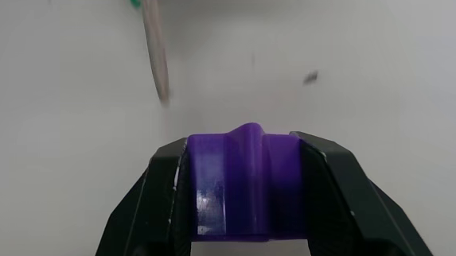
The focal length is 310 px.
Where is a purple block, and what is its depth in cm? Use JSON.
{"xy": [247, 188], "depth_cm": 7.8}
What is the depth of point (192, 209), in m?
0.080
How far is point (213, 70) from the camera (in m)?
0.130
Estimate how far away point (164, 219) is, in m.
0.061
